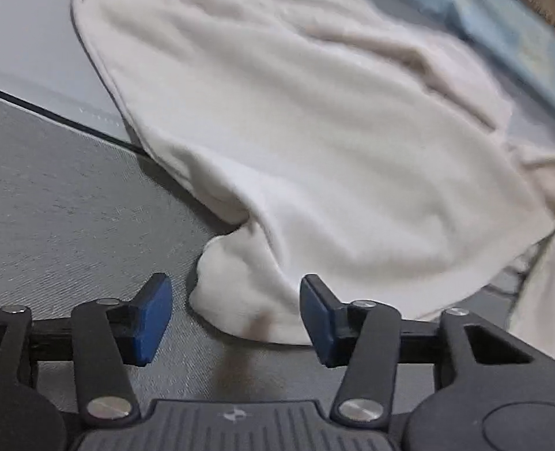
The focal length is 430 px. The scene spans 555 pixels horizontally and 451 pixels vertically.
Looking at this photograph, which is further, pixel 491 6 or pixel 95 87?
pixel 491 6

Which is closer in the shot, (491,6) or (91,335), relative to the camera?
(91,335)

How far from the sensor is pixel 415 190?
0.388 m

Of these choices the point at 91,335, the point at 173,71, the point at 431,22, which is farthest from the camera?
the point at 431,22

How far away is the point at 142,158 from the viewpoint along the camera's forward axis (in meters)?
0.291

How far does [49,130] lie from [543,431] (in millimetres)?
305

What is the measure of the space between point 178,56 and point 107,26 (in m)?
0.068

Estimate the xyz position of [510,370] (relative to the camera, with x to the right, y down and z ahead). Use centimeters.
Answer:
(4.5, 2.9, 7.1)

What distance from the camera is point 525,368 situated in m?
0.071

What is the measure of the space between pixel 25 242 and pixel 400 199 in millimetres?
305

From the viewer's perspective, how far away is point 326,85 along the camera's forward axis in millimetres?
393

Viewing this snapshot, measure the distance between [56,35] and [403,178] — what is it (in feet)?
1.078

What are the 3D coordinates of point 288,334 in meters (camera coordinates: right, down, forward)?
(0.007, 0.065, 0.250)

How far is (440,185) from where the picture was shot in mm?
402

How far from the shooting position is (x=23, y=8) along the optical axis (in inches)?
11.08

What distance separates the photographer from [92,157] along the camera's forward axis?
0.894 feet

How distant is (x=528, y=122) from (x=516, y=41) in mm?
238

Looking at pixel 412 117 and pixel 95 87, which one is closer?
pixel 95 87

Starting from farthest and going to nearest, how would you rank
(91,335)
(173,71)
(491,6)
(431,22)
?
1. (491,6)
2. (431,22)
3. (173,71)
4. (91,335)

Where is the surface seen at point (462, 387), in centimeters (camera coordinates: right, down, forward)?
(3.3, 2.9, 6.8)

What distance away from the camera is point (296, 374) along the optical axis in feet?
0.874

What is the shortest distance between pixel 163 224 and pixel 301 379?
0.137m

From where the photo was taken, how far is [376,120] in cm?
39.8
